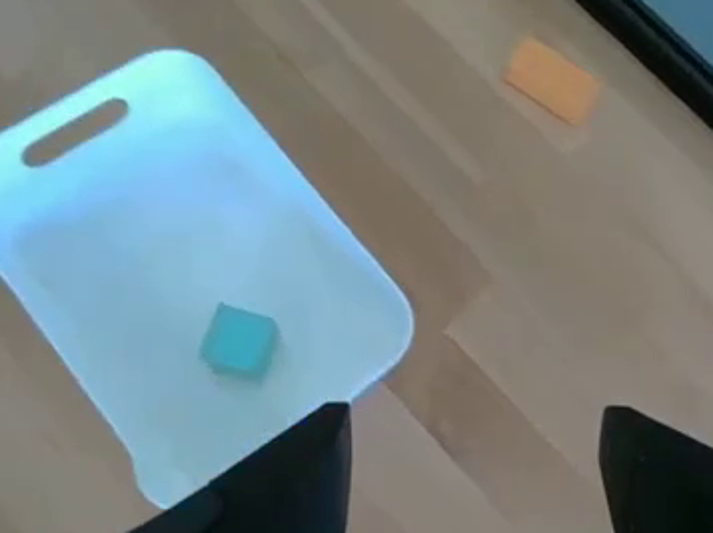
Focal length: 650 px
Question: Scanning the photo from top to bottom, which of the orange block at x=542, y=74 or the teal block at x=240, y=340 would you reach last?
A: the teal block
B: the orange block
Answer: A: the teal block

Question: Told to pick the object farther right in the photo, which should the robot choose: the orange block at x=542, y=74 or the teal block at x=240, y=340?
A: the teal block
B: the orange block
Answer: B: the orange block

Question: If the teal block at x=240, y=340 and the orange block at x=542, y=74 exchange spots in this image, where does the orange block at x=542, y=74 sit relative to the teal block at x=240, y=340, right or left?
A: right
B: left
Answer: B: left

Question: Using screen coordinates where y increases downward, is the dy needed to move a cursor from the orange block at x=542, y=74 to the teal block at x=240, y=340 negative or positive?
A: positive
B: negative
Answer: A: positive

